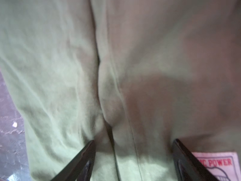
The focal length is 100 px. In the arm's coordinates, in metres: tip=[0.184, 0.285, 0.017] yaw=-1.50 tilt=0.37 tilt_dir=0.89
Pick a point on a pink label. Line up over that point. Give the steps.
Pink label: at (216, 163)
Spot straight below the gripper: (131, 146)
Gap right in the image ≈ 0.073 m
Gap up in the image ≈ -0.008 m
Image right, in the arm's axes = (cos(yaw), sin(yaw)) = (cos(-1.50), sin(-1.50)) = (0.071, -0.997)
Image up, in the arm's axes = (-sin(yaw), cos(yaw)) = (0.997, 0.071)
Move = gap right · image right + gap up · image up = 0.073 · (0.071, -0.997) + (-0.008) · (0.997, 0.071) = (-0.003, -0.073) m
Target = tip + move = (0.184, 0.285) + (-0.003, -0.073) = (0.181, 0.212) m
Length of the move = √((-0.003)² + (-0.073)²) = 0.073 m
Lined up to begin with (within 0.02 m)? 0.073 ≥ 0.02, so no
